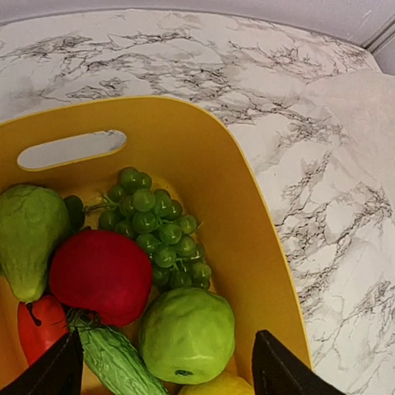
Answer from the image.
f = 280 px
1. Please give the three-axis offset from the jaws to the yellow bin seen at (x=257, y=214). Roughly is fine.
6 cm to the right, 1 cm up, 9 cm forward.
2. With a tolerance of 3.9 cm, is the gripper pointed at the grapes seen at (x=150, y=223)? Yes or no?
Yes.
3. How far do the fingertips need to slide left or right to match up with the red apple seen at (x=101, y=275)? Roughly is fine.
4 cm to the left.
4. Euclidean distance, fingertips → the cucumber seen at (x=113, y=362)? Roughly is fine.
12 cm.
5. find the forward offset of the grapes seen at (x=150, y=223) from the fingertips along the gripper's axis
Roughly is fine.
13 cm.
